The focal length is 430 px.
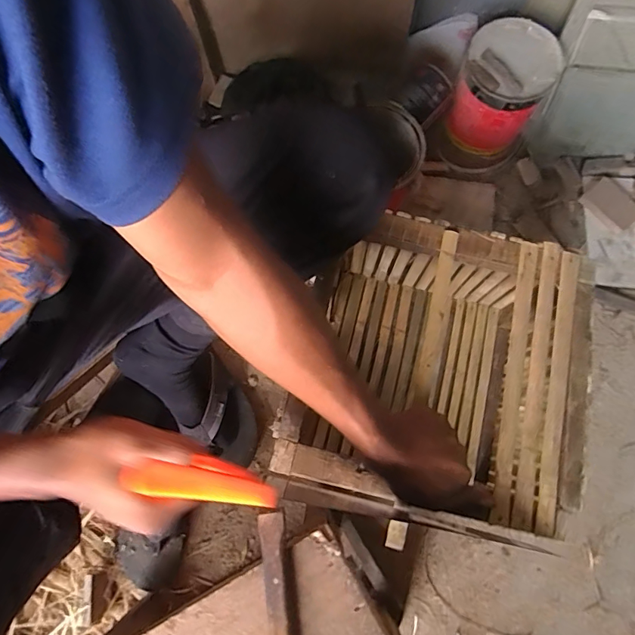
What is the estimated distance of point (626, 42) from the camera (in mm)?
708

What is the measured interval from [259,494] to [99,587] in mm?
512

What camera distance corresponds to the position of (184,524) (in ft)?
2.184

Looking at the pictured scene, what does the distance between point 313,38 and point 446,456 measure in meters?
0.746

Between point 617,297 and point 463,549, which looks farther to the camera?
point 617,297

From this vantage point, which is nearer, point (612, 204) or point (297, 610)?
point (297, 610)

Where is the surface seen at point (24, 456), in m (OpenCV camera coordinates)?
(-0.204, 0.097, 0.298)

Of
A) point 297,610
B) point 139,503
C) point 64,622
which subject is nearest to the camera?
point 139,503

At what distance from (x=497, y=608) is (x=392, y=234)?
0.588m

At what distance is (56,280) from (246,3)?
2.218ft

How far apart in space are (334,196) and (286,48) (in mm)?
581

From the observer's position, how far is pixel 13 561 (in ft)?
1.617

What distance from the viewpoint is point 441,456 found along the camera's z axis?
1.340 ft

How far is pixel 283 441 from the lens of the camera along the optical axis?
0.447 m

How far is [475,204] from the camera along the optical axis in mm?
793

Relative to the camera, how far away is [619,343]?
745 millimetres

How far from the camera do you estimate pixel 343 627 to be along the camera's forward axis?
0.449 m

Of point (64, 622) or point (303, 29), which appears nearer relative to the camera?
point (64, 622)

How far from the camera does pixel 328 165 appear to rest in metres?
0.365

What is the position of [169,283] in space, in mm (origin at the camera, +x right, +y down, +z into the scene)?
(-100, -23, 290)

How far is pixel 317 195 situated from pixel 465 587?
0.634 m

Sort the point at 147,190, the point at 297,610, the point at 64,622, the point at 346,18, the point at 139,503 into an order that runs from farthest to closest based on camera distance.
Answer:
the point at 346,18, the point at 64,622, the point at 297,610, the point at 139,503, the point at 147,190

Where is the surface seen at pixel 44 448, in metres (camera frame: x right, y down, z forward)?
(-0.192, 0.092, 0.301)
